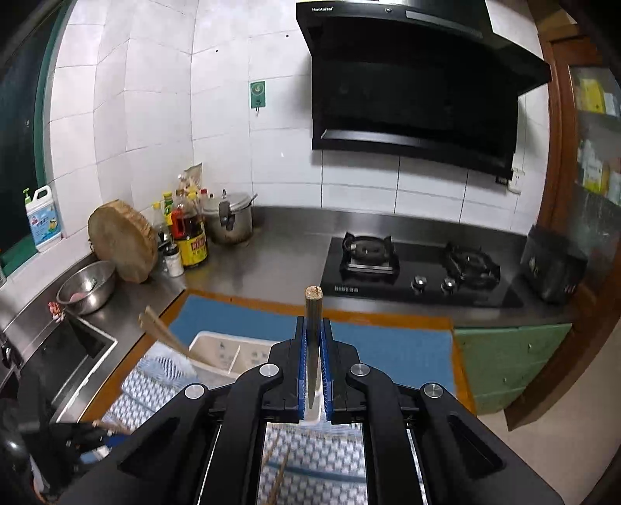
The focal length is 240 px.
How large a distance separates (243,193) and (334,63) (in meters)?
0.68

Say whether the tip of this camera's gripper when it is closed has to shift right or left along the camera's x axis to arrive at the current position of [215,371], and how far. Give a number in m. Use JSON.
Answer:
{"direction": "left", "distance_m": 0.126}

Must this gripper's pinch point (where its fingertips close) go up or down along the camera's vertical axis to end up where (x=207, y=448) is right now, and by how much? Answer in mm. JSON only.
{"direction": "down", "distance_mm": 16}

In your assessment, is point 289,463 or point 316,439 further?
point 316,439

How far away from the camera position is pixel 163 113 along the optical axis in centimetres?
73.5

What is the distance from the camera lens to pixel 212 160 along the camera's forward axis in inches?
40.38

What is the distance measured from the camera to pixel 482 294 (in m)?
0.67

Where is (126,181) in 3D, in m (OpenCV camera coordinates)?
(-0.678, -0.308, 0.654)

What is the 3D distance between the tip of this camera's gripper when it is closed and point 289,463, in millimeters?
307

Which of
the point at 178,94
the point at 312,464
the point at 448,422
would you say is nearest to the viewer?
the point at 448,422

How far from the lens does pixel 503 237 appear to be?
89.6 centimetres

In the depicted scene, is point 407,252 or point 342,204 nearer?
point 407,252

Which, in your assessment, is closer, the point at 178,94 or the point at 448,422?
the point at 448,422

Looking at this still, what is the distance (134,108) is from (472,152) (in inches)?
53.15

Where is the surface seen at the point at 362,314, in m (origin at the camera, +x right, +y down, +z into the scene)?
(0.137, 0.129, 0.597)

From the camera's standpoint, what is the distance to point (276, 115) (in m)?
0.88

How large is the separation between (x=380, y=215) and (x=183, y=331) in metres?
0.88

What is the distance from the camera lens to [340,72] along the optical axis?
0.68m

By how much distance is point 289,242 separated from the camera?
101.2 centimetres

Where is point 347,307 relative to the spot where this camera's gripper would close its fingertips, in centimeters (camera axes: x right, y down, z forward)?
(10.3, 8.1, 51.8)

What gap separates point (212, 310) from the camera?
0.58 meters

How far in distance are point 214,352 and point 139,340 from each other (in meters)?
0.35

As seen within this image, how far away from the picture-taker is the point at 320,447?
0.977 ft

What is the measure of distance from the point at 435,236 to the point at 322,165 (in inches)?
23.50

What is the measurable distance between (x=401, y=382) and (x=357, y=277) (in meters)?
0.42

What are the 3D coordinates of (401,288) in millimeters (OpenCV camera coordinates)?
(291, 75, 720)

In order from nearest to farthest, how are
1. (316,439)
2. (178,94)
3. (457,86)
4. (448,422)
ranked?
(448,422)
(316,439)
(457,86)
(178,94)
